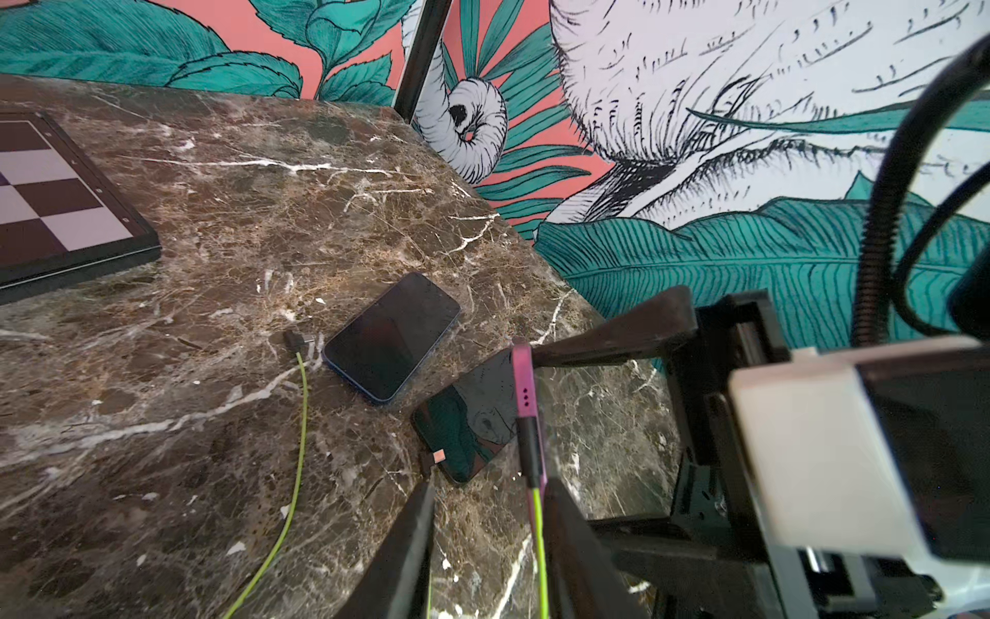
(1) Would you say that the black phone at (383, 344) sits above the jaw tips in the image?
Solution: Yes.
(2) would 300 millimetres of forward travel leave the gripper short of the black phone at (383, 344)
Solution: no
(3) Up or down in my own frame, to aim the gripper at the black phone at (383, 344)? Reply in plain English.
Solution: Go down.
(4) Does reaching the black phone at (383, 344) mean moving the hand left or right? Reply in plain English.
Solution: I'd say left.
